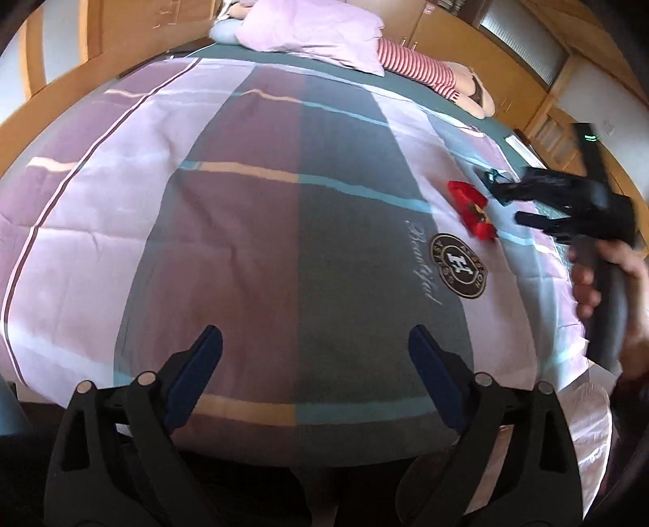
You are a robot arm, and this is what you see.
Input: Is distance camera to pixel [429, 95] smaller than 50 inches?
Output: Yes.
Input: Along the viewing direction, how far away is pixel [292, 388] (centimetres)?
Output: 13.9 centimetres.
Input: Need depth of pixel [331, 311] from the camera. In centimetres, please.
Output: 17.2 centimetres.
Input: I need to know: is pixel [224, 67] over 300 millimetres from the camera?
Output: Yes.
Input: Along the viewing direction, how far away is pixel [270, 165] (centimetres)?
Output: 23.8 centimetres.
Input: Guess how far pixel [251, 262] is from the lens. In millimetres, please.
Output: 176 millimetres.
